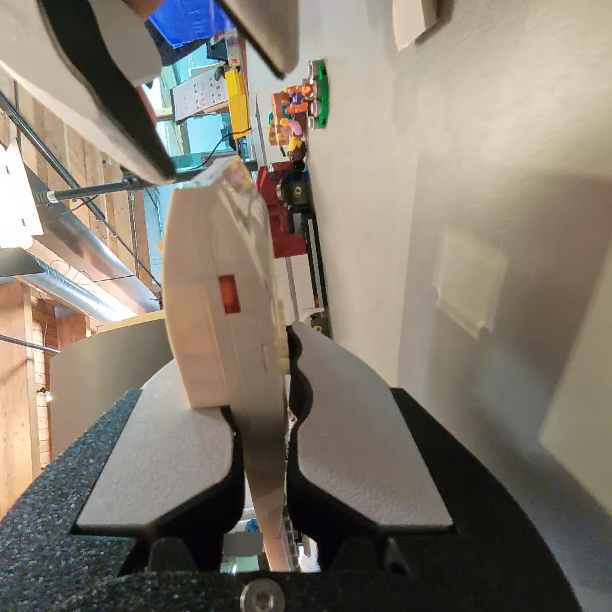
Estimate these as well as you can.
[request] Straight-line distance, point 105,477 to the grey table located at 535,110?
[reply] 107 mm.
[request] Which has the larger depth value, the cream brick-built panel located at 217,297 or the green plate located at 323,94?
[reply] The green plate.
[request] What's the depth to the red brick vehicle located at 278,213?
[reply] 282 mm.
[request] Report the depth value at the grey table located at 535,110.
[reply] 78 mm.
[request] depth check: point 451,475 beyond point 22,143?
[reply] Nope.
